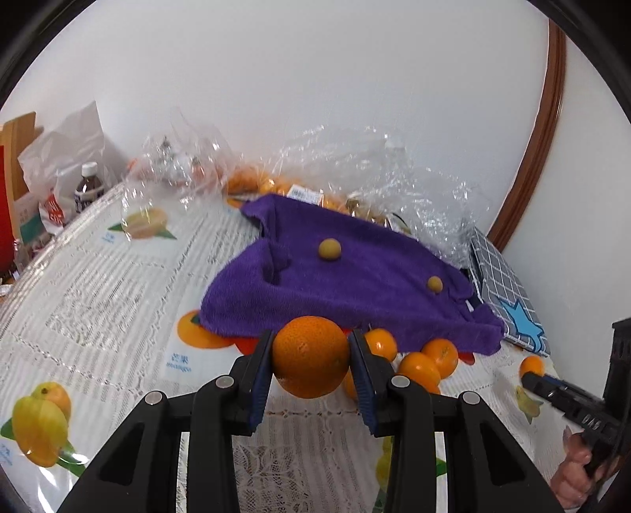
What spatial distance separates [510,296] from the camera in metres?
0.409

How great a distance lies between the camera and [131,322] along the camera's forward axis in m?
0.141

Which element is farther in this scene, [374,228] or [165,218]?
[374,228]

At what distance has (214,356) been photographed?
0.496 ft

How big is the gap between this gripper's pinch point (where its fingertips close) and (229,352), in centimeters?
6.7

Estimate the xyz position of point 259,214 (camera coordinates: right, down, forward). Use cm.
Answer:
(-5.9, -6.6, 26.0)

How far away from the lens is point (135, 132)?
14.03 inches

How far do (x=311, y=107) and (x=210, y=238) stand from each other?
346 mm

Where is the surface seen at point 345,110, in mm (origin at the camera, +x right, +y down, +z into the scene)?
(68, -337, 414)

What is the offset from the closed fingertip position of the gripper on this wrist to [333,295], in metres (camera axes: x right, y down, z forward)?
(0.022, -0.013, 0.117)

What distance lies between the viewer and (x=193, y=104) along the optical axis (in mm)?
357

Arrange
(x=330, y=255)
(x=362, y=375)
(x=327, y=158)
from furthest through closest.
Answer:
1. (x=327, y=158)
2. (x=330, y=255)
3. (x=362, y=375)

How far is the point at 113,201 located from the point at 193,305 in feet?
0.760

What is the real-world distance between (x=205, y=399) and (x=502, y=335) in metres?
0.367

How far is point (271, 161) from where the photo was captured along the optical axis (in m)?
0.402

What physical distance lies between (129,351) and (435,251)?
17.29 inches

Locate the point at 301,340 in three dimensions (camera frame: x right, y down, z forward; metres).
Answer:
(-0.005, 0.029, 0.103)

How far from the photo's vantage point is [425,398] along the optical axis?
0.066 m

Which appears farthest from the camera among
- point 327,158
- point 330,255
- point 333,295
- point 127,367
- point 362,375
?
point 327,158

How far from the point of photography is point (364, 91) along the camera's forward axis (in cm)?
39.1

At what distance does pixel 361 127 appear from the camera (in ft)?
1.444

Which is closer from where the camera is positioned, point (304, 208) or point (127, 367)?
point (127, 367)

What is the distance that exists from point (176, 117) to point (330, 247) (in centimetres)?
42.7

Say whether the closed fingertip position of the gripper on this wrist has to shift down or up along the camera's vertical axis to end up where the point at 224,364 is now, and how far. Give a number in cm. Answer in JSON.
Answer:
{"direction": "down", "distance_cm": 2.7}

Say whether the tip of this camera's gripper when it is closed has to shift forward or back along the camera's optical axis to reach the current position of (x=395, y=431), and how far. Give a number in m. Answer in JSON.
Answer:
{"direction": "back", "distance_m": 0.067}

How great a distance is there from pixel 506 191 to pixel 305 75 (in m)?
0.686

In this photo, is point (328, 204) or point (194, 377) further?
point (328, 204)
